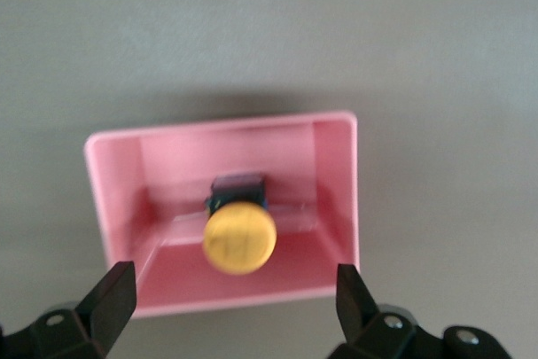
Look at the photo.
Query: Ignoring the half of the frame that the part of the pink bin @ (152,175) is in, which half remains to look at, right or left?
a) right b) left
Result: a)
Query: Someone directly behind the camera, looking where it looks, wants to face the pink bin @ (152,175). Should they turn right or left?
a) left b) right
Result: a)
